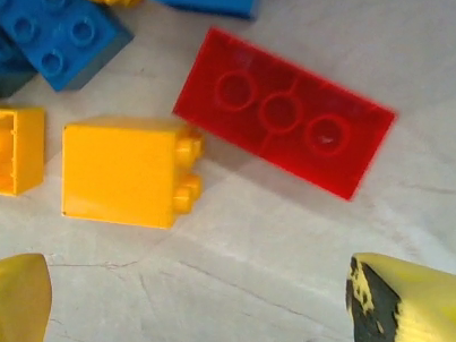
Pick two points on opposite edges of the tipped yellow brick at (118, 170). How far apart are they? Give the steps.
Real size: about 5.1 cm
Opposite edges: (63, 168), (199, 175)
Apparent size = sqrt((199 - 63)^2 + (175 - 168)^2) = 136 px
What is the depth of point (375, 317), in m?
0.08
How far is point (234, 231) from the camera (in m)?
0.17
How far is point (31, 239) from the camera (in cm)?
18.9
